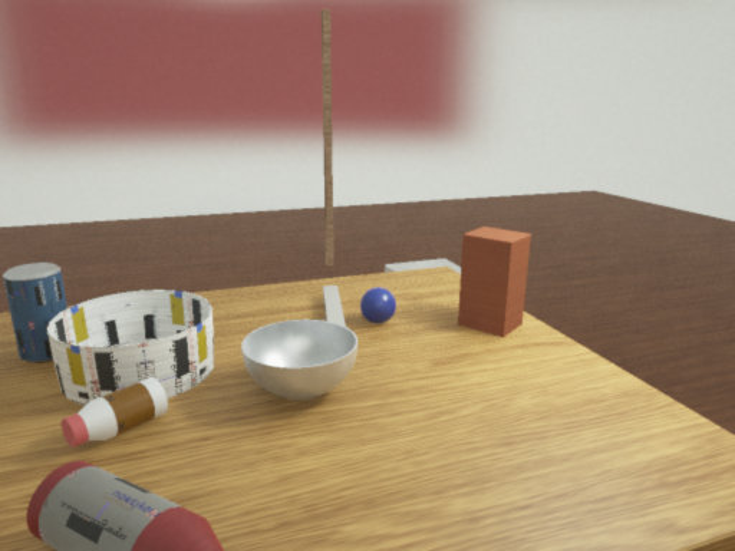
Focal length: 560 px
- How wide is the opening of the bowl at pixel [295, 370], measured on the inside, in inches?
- 5.2 inches
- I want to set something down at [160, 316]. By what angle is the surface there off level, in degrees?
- 88°
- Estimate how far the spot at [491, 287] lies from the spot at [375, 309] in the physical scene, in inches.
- 6.9 inches
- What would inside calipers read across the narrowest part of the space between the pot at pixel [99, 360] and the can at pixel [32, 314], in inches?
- 1.0 inches
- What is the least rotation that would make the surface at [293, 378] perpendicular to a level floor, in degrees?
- 9°
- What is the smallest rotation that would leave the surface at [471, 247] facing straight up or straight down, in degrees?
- 90°
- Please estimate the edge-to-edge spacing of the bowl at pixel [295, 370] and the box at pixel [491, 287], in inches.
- 9.1 inches
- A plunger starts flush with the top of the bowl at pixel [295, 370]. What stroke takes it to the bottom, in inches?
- 2.3 inches
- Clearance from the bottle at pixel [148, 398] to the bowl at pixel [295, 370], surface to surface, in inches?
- 3.6 inches
